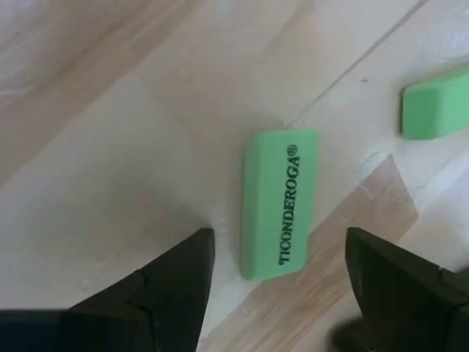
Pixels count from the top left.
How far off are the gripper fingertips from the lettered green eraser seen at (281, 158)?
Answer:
31 mm.
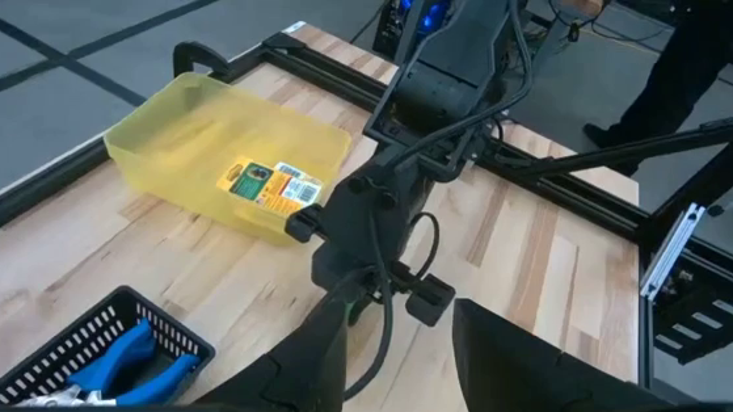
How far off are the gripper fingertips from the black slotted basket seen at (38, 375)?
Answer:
372 mm.
